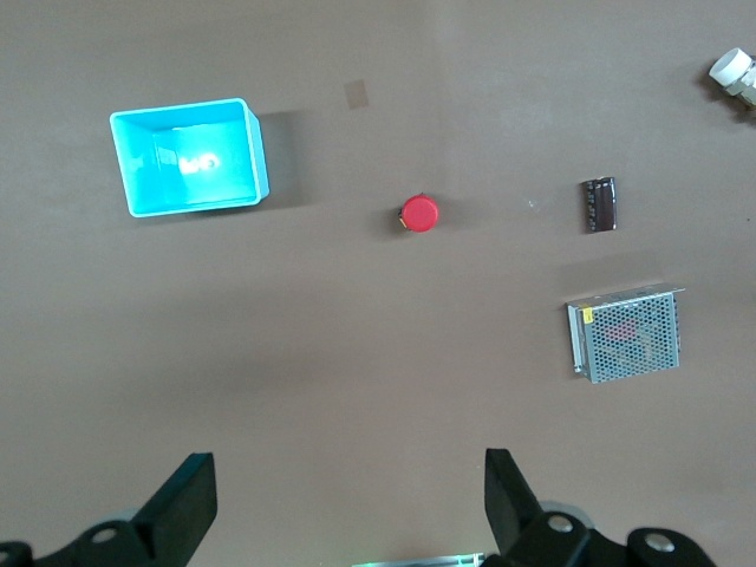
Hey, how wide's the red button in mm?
39 millimetres

